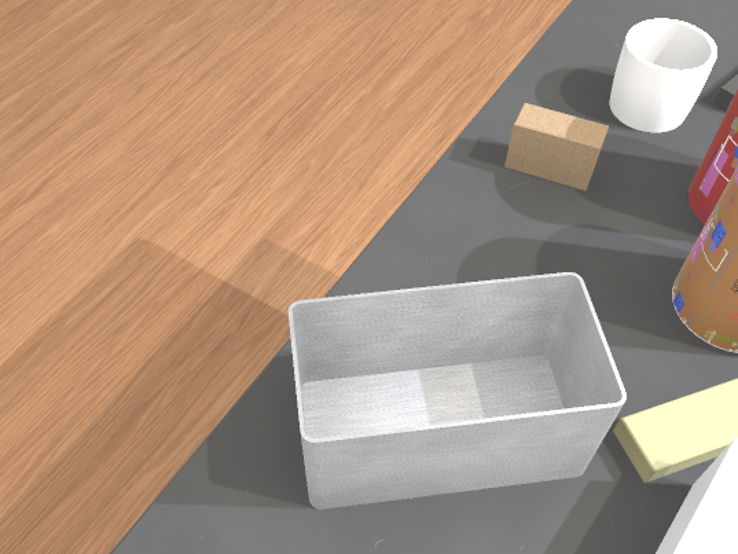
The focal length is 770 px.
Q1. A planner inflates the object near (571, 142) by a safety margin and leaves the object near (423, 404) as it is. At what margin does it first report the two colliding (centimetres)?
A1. 13 cm.

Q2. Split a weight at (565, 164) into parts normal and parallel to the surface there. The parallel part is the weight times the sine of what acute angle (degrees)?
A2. 90 deg.

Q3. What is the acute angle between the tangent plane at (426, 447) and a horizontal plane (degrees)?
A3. 90 deg.

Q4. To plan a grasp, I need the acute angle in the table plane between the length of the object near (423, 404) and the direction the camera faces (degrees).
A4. 81 deg.

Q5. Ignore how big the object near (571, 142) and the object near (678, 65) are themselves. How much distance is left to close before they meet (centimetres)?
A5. 5 cm.

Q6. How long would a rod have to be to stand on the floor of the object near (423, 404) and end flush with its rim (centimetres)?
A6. 7 cm.

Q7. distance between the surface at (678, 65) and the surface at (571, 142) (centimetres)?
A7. 13 cm.

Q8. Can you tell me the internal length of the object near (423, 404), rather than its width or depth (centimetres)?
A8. 13 cm.

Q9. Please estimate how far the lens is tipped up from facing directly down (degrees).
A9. 38 deg.

